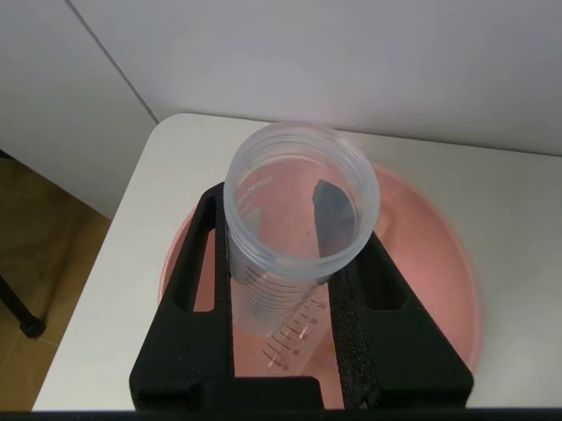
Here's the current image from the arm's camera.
The distance between the camera and the spot at pixel [203, 182] comes out to thirty-one centimetres.
Seen from the camera, the bowl near [429, 262] lies at a depth of twenty centimetres.
Of the two, the spot at pixel [0, 185] and the spot at pixel [498, 255], the one nearest the camera is the spot at pixel [498, 255].
